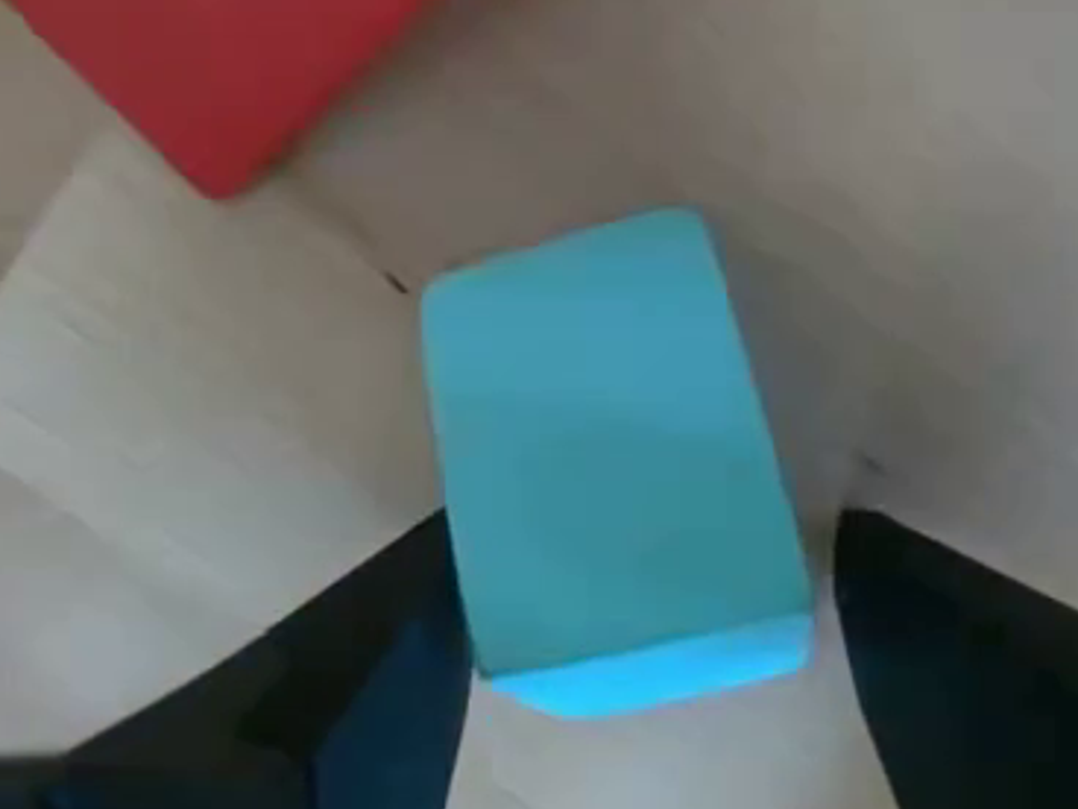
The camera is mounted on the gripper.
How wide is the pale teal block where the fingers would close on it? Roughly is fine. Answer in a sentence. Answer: The real-world width of the pale teal block is close to 3cm.
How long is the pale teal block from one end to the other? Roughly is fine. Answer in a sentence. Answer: The object referred to as the pale teal block is roughly 5cm long.
